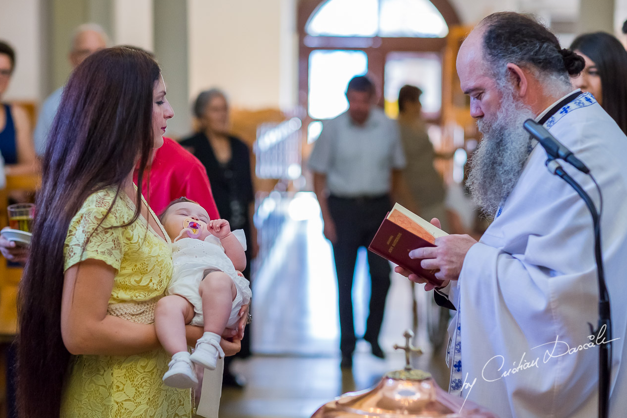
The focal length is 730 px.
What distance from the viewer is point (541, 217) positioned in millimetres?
1906

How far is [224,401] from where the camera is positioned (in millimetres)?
4585

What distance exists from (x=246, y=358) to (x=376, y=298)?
1.06m

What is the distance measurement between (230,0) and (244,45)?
953 mm

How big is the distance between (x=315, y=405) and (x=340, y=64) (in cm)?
1395

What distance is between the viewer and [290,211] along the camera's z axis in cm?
1300

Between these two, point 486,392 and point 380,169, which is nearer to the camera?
point 486,392

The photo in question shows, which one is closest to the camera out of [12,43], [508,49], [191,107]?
[508,49]

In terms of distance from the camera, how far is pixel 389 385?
49.0 inches

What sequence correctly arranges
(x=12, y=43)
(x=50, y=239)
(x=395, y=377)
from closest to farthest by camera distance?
(x=395, y=377) → (x=50, y=239) → (x=12, y=43)

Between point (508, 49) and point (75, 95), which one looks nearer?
point (75, 95)

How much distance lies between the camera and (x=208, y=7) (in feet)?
48.6

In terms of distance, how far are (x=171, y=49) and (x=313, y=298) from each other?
9.32 feet

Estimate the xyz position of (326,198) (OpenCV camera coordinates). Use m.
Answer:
(0.10, -0.08, 5.52)

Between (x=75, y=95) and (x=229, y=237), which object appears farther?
(x=229, y=237)

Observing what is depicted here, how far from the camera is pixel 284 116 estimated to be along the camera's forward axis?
37.3ft

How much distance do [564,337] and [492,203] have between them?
0.48 meters

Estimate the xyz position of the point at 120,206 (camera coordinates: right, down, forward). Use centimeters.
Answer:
(-46, -1, 171)

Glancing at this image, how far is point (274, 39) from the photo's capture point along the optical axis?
1475 centimetres

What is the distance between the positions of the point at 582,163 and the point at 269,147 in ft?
22.8

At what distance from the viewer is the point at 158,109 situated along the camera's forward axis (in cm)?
179

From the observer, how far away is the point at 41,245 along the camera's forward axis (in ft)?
5.50

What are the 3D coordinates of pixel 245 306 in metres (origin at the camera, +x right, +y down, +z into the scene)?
(-0.18, 0.27, 1.98)
